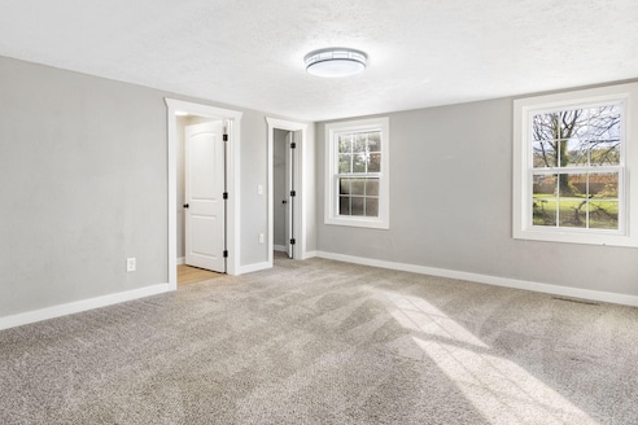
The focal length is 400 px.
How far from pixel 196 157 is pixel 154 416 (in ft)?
13.2

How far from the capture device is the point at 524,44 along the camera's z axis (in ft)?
10.0

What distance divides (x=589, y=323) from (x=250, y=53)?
12.2ft

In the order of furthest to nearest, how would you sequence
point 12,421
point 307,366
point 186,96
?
1. point 186,96
2. point 307,366
3. point 12,421

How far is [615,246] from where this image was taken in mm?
4266

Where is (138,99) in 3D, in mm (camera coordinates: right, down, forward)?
(-1937, -1217, 4044)

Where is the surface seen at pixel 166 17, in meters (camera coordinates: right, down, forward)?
(-0.99, -1.27, 2.44)

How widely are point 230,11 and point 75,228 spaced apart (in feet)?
8.47

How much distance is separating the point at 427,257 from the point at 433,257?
0.29ft

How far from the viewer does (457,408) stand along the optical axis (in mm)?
2239

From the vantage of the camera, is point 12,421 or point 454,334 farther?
point 454,334

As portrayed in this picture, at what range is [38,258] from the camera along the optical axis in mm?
3380

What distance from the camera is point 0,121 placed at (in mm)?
3084

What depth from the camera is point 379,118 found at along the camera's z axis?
19.1ft

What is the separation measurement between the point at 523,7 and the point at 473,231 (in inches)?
124

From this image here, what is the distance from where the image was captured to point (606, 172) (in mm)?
4342

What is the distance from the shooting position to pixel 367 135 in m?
6.12

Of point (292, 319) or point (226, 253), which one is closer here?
point (292, 319)

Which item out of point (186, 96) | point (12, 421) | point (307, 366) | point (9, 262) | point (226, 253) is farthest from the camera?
point (226, 253)

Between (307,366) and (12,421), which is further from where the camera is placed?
(307,366)

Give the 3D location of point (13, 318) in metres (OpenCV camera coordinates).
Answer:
(-2.59, 0.89, 3.24)

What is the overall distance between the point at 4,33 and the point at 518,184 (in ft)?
16.8

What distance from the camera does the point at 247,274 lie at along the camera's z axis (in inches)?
211
